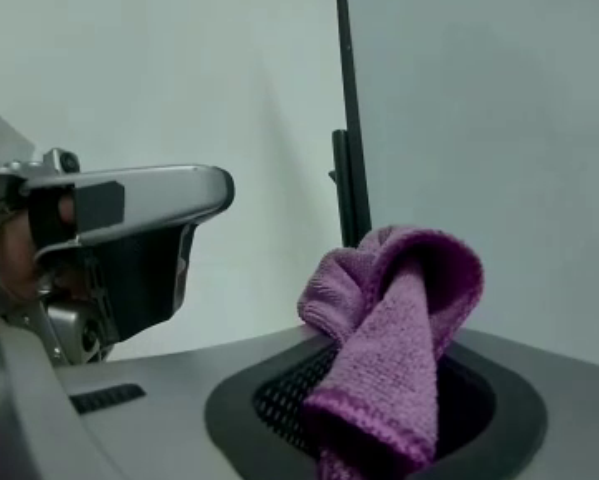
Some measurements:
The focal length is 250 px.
1. the depth at the surface at (296, 5)? In centimeters, please. Number only.
72.1
2. Camera-to-surface at (243, 70) range? In centimeters, please. Number only.
64.1
3. what depth is the cloth at
In centimeters, please. Number only. (Use "not visible" if it's out of view.)
6.4
